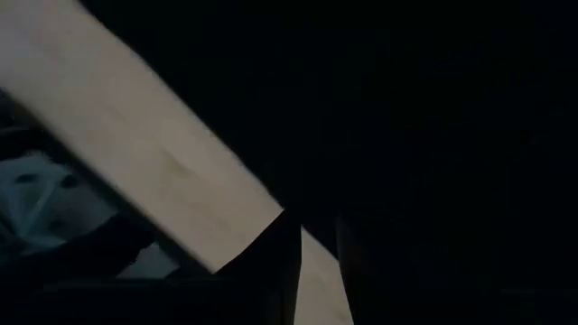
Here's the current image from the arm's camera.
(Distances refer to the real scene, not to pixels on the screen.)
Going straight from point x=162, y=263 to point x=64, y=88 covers 16 cm.
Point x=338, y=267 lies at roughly 18 cm from the camera.
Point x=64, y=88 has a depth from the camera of 22 cm.
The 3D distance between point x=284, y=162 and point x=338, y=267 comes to 7 cm.
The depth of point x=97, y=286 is 3 cm.
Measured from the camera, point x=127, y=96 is 20 cm away.
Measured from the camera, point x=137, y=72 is 19 cm away.
